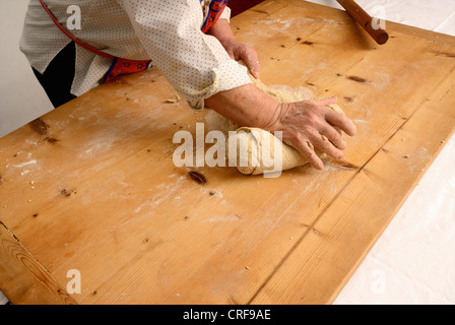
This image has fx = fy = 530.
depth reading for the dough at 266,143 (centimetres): 112.7
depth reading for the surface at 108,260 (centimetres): 100.9
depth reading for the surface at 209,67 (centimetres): 106.0
